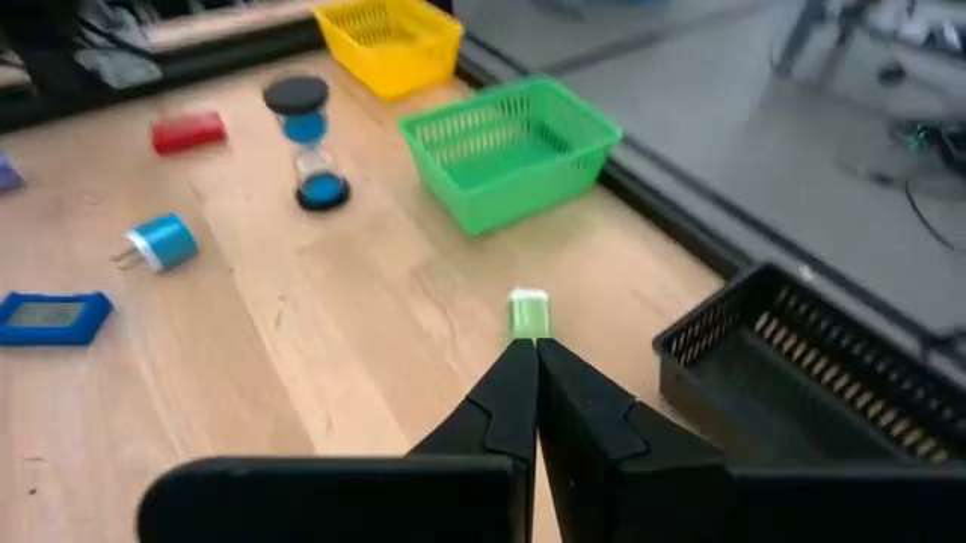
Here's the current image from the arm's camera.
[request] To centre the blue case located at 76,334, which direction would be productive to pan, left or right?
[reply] Left.
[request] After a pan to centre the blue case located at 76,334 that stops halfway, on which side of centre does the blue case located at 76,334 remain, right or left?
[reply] Left.
